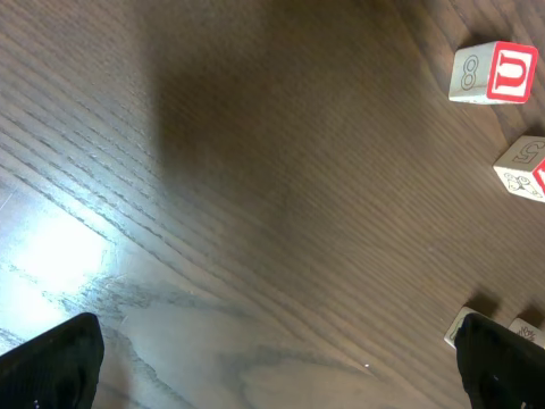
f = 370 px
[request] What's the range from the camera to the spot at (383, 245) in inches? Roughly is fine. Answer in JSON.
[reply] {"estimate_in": 10}
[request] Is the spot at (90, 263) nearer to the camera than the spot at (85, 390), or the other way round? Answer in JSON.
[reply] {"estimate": "spot at (85, 390)"}
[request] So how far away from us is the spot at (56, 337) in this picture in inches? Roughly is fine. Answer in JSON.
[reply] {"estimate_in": 3}
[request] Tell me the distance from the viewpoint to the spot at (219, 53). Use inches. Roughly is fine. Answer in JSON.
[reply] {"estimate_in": 7}
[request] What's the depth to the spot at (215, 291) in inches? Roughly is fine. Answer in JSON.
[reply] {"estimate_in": 9}
